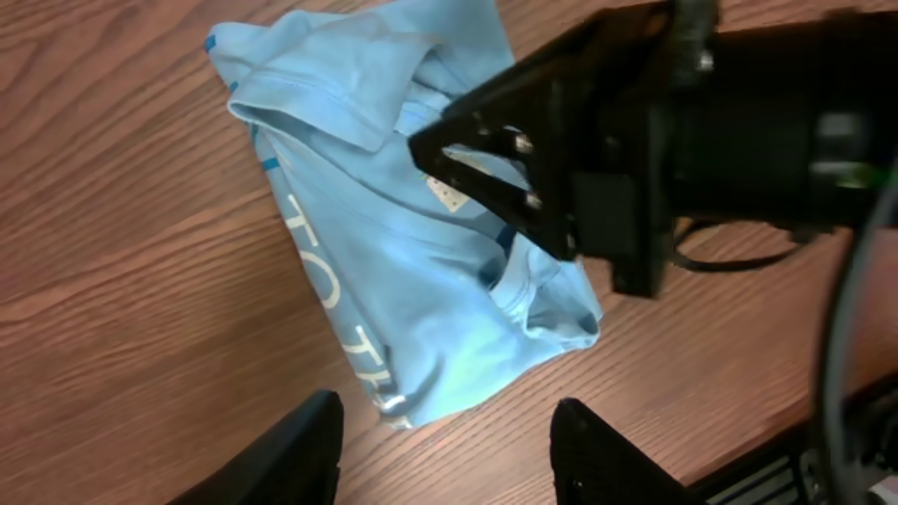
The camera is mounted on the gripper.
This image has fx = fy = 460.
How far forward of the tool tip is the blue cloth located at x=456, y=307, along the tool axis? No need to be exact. Roughly 17 centimeters
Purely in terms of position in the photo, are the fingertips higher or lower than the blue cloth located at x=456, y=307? Lower
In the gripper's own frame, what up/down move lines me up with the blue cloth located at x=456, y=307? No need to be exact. Down by 8 centimeters
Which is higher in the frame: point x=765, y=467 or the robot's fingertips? The robot's fingertips
